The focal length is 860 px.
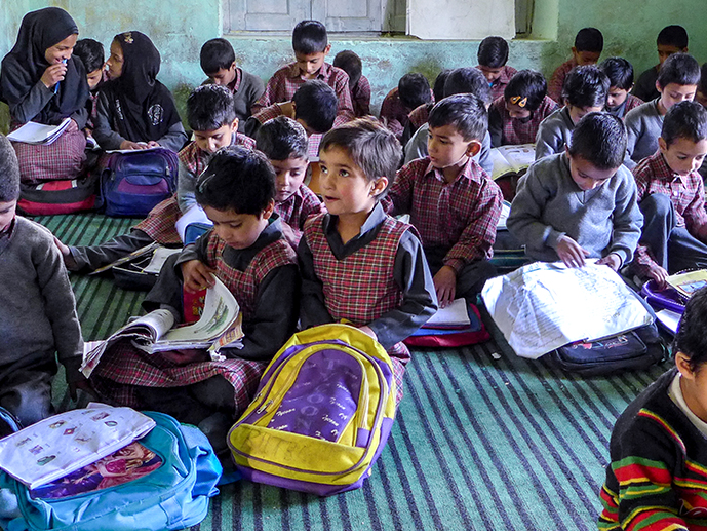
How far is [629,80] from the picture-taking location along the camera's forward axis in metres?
5.36

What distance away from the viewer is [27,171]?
4460 millimetres

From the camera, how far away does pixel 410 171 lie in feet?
10.8

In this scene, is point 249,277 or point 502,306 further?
point 502,306

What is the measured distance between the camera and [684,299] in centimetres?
298

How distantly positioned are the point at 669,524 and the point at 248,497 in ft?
3.47

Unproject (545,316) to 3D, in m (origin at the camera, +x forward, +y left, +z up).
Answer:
(2.79, -0.62, -0.17)

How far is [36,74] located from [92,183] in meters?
0.65

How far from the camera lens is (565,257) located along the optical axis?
3004 mm

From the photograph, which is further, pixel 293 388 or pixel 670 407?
pixel 293 388

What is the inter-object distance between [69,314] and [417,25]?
4744 mm

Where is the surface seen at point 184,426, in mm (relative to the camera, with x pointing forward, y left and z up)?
(2163, 424, -404)

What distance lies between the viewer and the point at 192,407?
238cm

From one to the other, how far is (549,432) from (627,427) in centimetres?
96

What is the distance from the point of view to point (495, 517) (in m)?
2.05

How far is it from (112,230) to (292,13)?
2.92m

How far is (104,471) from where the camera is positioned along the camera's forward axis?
2.00m

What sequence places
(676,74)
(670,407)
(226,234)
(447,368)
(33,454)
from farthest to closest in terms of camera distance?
(676,74), (447,368), (226,234), (33,454), (670,407)

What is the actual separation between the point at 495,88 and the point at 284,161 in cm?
313

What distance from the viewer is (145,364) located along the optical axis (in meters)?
2.36

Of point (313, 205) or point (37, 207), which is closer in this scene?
point (313, 205)

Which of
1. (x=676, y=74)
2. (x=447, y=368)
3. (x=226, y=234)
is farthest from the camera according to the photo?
(x=676, y=74)

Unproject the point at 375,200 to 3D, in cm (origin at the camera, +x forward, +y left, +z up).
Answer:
(250, -6, 19)
